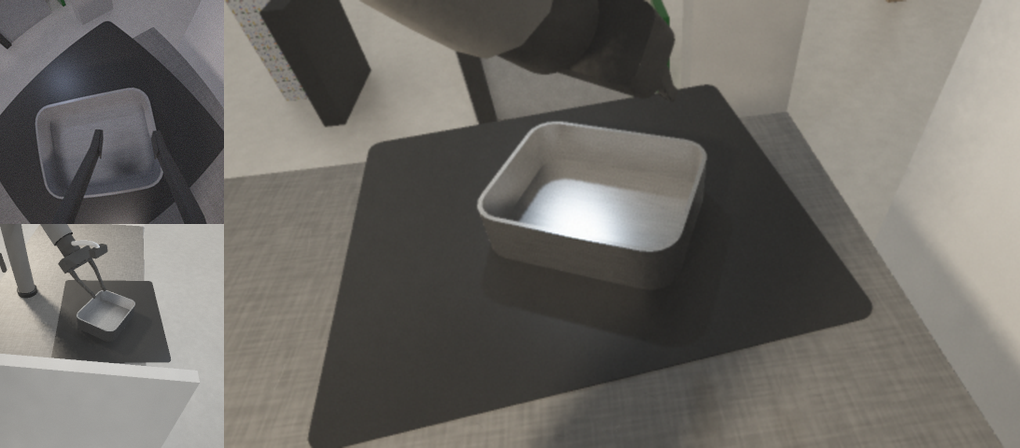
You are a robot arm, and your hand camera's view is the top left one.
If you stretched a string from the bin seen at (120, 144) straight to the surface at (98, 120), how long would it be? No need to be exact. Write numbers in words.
sixty-five millimetres

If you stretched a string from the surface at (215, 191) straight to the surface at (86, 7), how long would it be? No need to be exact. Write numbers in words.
one thousand five hundred ninety-eight millimetres

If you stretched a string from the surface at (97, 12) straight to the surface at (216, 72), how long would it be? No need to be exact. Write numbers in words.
one thousand three hundred fifty millimetres

